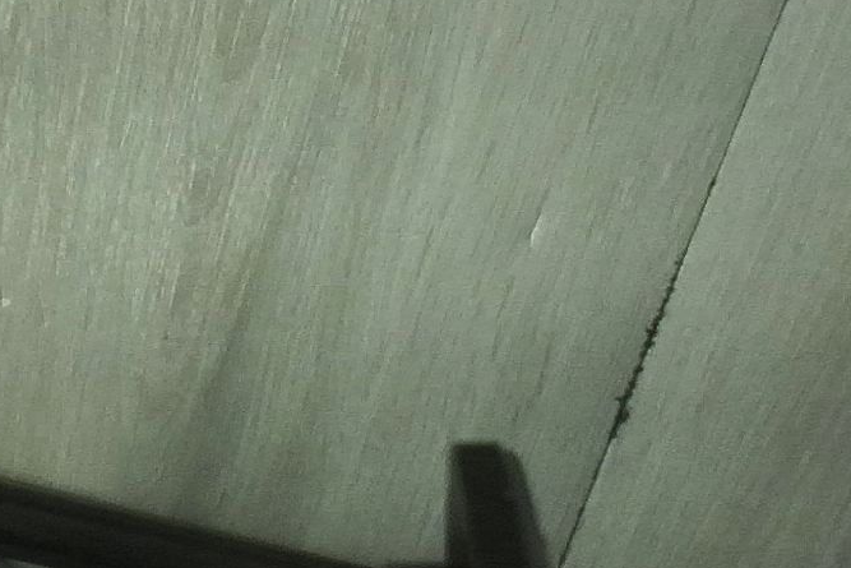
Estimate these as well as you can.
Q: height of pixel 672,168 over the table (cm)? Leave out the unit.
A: 0
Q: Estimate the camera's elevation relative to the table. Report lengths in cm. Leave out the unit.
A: 46
